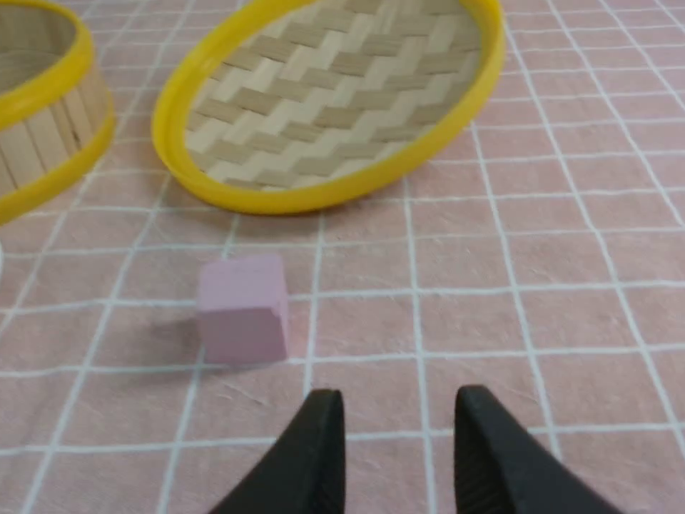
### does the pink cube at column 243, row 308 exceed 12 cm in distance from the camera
Yes.

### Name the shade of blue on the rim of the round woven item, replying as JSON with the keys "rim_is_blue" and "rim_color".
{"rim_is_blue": false, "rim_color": "yellow"}

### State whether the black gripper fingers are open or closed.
Open, with a gap between them

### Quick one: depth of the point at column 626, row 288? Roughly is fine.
Somewhere near 29 cm.

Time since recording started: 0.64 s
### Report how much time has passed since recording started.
0.64 s have passed since recording started.

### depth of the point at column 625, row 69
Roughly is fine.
Around 46 cm.

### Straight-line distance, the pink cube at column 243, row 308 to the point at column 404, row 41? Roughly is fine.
I'd say 24 cm.

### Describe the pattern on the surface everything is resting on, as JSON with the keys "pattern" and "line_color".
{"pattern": "grid", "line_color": "white"}

